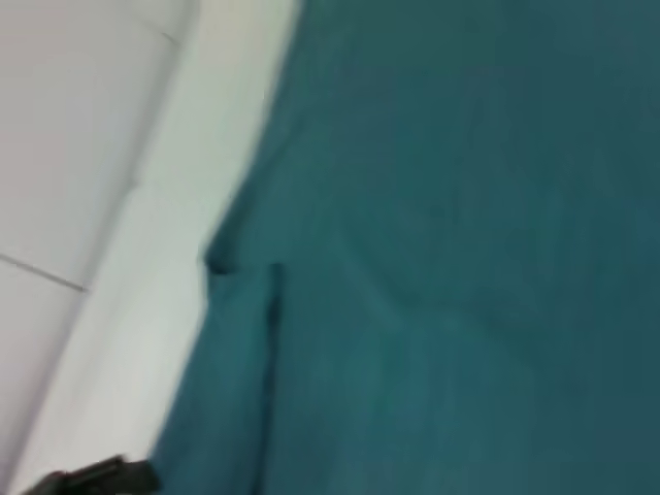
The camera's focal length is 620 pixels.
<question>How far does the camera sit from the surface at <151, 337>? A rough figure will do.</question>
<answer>605 millimeters</answer>
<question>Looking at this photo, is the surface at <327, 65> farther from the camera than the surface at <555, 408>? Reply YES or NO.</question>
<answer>YES</answer>
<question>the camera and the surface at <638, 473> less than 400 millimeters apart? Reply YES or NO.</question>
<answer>YES</answer>
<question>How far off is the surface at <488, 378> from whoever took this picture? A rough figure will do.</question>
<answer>324 millimeters</answer>
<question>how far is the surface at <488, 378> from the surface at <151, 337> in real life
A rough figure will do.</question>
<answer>381 millimeters</answer>
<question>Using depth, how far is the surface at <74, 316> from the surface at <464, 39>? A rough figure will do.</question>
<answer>571 millimeters</answer>
